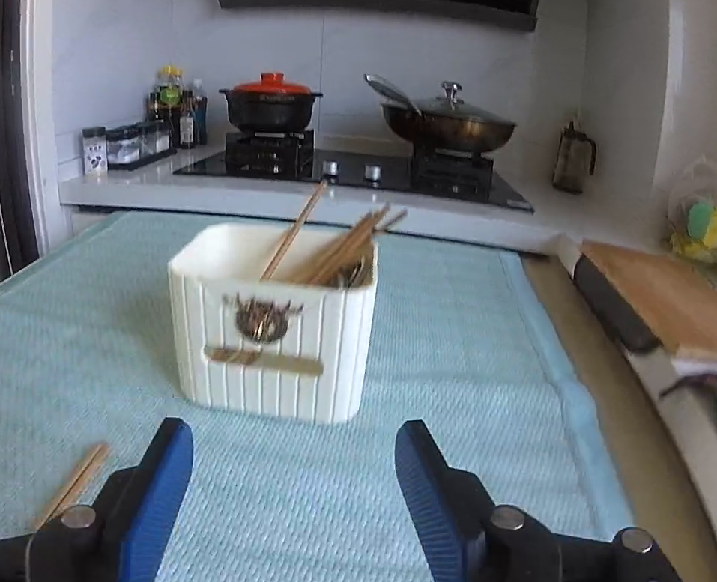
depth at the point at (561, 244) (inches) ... 31
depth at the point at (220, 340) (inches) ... 14
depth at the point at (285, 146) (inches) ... 41
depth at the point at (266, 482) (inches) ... 12
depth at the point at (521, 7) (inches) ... 41
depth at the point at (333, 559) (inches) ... 10
